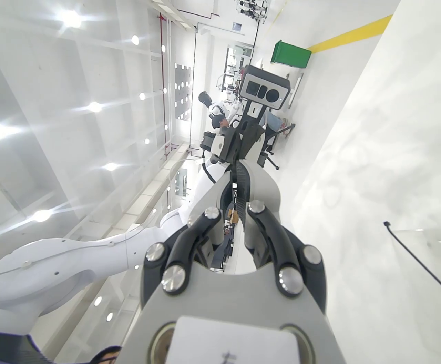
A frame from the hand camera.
Operator: What is the real-world size of the green bin seen at (291, 55) at its longest? Give it in m. Tell me briefly.
Robot: About 0.50 meters, I think.
